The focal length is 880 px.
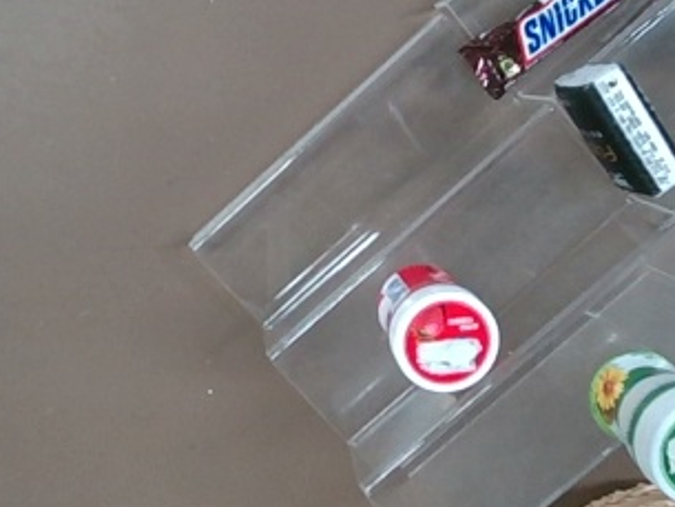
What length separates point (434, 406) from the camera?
0.553 meters

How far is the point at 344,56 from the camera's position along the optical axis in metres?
0.579

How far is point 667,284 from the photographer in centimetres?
52.9

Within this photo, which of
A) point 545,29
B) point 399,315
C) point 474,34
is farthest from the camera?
point 474,34

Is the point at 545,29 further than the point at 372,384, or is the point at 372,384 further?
the point at 372,384

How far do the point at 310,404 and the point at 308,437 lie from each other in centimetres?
2.5

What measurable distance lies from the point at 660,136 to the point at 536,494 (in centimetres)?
24.1

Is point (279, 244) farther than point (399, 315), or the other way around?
point (279, 244)

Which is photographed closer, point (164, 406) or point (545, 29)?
point (545, 29)

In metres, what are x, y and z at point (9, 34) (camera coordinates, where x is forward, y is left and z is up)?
(0.564, 0.216, 0.145)

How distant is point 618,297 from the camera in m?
0.523

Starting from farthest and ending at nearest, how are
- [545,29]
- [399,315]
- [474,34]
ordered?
1. [474,34]
2. [545,29]
3. [399,315]

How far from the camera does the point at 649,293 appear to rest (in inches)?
20.72

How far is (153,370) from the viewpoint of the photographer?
0.610m

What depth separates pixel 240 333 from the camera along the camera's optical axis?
1.998 feet

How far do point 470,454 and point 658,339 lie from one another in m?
0.131

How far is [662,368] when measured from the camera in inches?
17.14

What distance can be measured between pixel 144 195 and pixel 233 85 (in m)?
0.096

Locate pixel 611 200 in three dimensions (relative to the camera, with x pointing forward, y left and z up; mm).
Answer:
(605, -185, 36)

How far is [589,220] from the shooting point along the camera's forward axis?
1.994ft

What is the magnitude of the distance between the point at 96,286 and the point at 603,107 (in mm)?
350

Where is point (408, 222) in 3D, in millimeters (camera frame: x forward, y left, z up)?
(595, -47, 21)

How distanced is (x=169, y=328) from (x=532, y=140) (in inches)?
10.94
